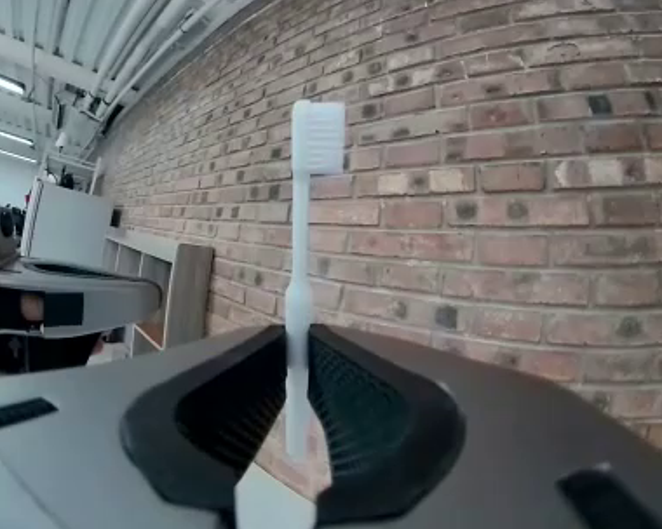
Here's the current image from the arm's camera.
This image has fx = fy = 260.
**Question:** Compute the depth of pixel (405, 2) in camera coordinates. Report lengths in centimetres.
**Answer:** It's roughly 45.9 centimetres from the lens.

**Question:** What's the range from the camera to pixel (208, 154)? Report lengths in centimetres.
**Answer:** Its depth is about 86.2 centimetres.

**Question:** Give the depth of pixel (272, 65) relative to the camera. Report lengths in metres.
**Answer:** It's 0.703 metres away.

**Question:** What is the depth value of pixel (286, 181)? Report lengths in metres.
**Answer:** About 0.642 metres from the camera.

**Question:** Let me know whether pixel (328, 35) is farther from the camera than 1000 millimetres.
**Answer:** No.

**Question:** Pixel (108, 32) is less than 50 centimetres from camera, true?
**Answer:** No.

